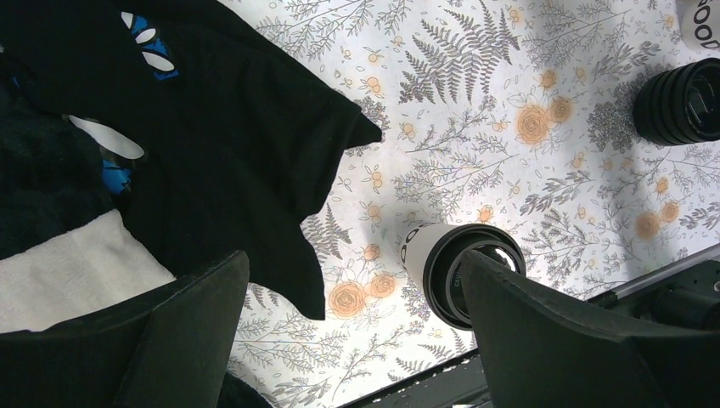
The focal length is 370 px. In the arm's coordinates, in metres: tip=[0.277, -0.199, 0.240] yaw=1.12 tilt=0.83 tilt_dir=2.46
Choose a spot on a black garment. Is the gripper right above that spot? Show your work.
Black garment: at (246, 129)
Spot straight below the gripper: (306, 211)
Error right in the image ~ -0.052 m
Error up in the image ~ 0.074 m
Image right, in the arm's axes = (cos(yaw), sin(yaw)) = (cos(1.12), sin(1.12)) = (0.436, 0.900)
Image up, in the arm's axes = (-sin(yaw), cos(yaw)) = (-0.900, 0.436)
Move = error right * image right + error up * image up = -0.052 * (0.436, 0.900) + 0.074 * (-0.900, 0.436) = (-0.089, -0.015) m
Goal = tip + move = (0.277, -0.199) + (-0.089, -0.015) = (0.188, -0.214) m
Distance to move = sqrt((-0.089)**2 + (-0.015)**2) = 0.090 m
Lined up (within 0.02 m)? 0.090 >= 0.02, so no
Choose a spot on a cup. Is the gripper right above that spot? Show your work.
Cup: at (676, 108)
Spot straight below the gripper: (306, 211)
Error right in the image ~ 0.401 m
Error up in the image ~ 0.110 m
Image right, in the arm's axes = (cos(yaw), sin(yaw)) = (cos(1.12), sin(1.12)) = (0.436, 0.900)
Image up, in the arm's axes = (-sin(yaw), cos(yaw)) = (-0.900, 0.436)
Move = error right * image right + error up * image up = 0.401 * (0.436, 0.900) + 0.110 * (-0.900, 0.436) = (0.076, 0.409) m
Goal = tip + move = (0.277, -0.199) + (0.076, 0.409) = (0.353, 0.210) m
Distance to move = sqrt(0.076**2 + 0.409**2) = 0.416 m
Lined up (within 0.02 m)? 0.416 >= 0.02, so no
